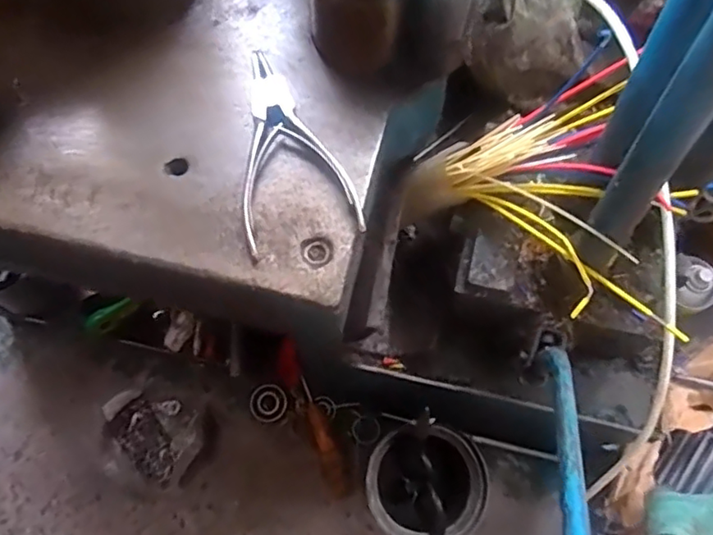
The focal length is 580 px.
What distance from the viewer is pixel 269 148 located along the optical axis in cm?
36.8

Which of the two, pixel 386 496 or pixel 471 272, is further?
pixel 386 496

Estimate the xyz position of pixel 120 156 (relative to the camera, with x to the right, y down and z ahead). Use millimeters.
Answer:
(-148, -70, 370)

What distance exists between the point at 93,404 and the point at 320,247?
1.725 feet

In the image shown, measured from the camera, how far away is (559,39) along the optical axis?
1.556ft

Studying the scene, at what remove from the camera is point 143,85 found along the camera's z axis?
0.394 metres

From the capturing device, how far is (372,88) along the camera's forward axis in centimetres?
38.8

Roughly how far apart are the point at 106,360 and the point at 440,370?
1.526 ft

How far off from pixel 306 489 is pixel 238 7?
0.543 meters

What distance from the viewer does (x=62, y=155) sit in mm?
369

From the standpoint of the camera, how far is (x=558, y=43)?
1.560 ft

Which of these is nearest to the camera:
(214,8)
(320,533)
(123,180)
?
(123,180)

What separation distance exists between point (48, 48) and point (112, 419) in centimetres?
47.8

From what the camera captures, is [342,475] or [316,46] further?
[342,475]

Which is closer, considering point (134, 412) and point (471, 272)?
point (471, 272)

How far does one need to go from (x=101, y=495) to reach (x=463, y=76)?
633 mm

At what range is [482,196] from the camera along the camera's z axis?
17.24 inches

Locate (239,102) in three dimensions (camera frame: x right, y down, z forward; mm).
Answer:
(-76, -107, 380)

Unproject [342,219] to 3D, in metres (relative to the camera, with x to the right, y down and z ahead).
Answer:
(-0.008, -0.029, 0.356)

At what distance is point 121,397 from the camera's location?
0.705 m

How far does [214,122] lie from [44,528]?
58.8 centimetres

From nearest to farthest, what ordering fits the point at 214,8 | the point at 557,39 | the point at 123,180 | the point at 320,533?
the point at 123,180, the point at 214,8, the point at 557,39, the point at 320,533

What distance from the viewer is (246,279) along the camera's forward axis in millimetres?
343
